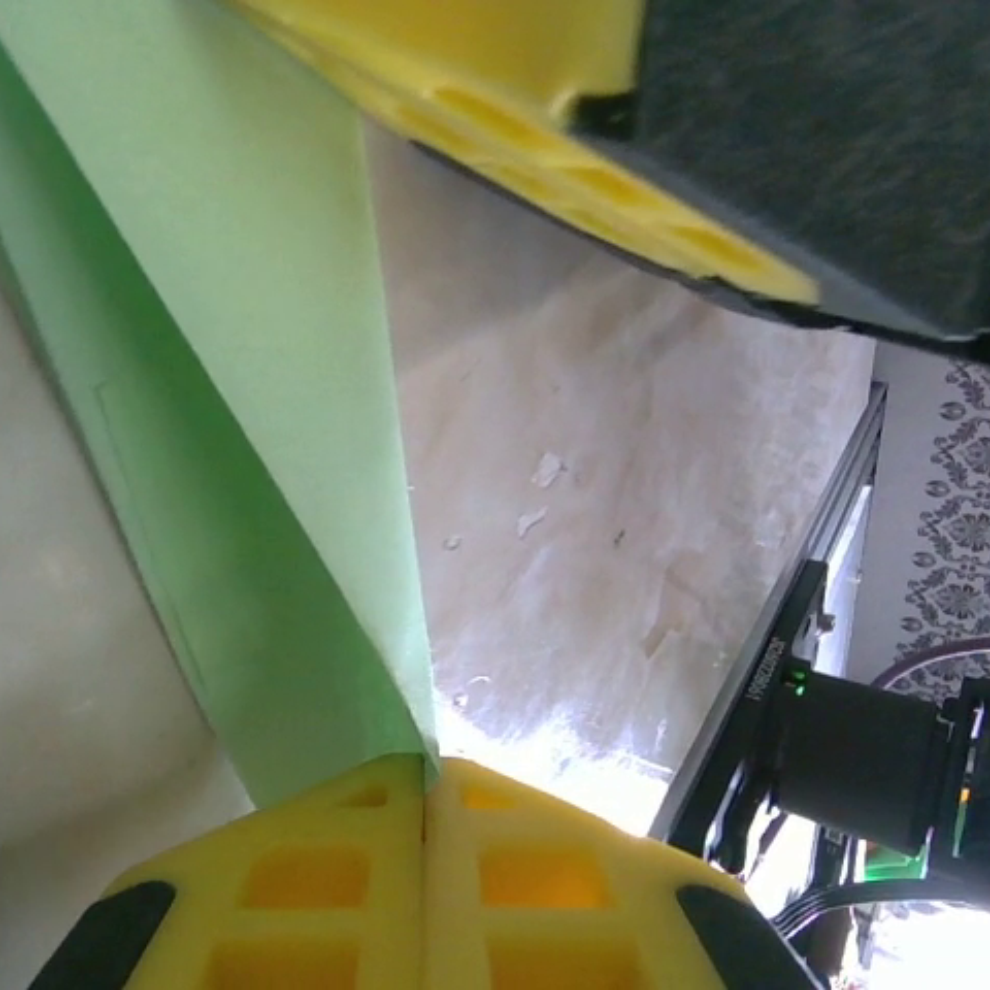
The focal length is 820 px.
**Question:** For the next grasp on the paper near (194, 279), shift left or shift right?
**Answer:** The paper near (194, 279) is positioned to the gripper's left.

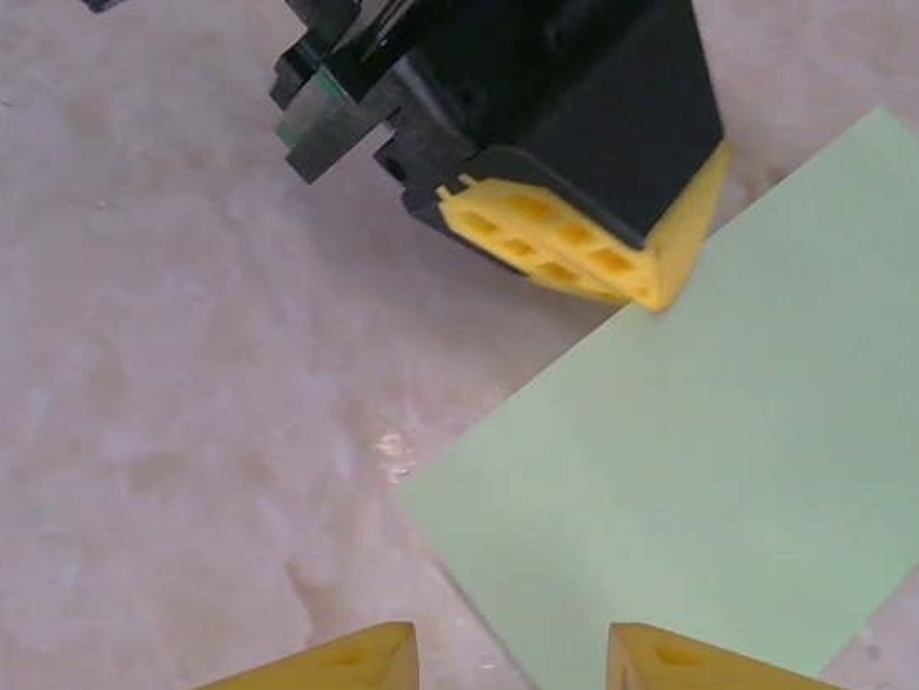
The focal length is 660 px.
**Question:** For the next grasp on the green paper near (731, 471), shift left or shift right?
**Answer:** The green paper near (731, 471) is positioned to the gripper's right.

